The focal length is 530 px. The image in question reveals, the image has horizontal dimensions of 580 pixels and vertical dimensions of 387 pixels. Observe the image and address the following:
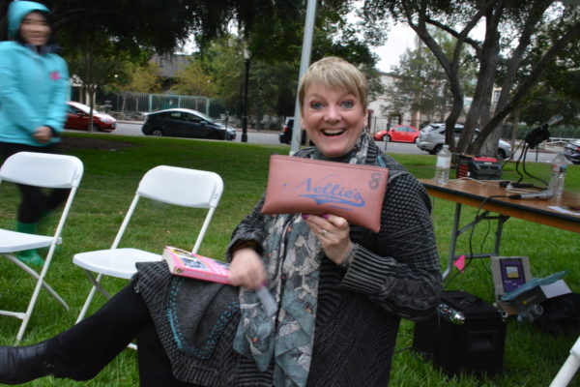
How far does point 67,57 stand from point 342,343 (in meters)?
23.7

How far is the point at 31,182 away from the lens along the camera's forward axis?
3434 millimetres

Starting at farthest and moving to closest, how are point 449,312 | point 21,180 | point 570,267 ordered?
point 570,267
point 21,180
point 449,312

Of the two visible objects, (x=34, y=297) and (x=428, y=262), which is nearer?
(x=428, y=262)

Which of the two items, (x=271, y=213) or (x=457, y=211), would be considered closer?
(x=271, y=213)

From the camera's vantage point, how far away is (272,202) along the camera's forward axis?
4.49 ft

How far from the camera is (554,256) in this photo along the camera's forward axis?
514 cm

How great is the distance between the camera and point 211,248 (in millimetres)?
4691

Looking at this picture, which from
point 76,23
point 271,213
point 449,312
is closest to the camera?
point 271,213

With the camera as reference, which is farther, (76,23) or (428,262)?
(76,23)

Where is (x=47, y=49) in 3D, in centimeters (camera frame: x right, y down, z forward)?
(-176, -104, 382)

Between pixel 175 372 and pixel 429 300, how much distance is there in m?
0.75

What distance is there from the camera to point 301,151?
1.86 metres

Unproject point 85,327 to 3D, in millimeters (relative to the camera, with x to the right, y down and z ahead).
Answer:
(-632, 414, 1628)

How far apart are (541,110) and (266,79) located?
1959 centimetres

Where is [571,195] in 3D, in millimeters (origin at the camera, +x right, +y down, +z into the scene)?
(1858, 16, 3473)

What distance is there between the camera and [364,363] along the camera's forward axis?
59.7 inches

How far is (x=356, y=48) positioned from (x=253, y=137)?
44.7 feet

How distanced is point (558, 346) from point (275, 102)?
38.3m

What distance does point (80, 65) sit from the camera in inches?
1104

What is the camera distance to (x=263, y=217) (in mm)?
1798

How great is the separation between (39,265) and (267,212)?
3021mm

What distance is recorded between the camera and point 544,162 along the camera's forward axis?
21.4 metres
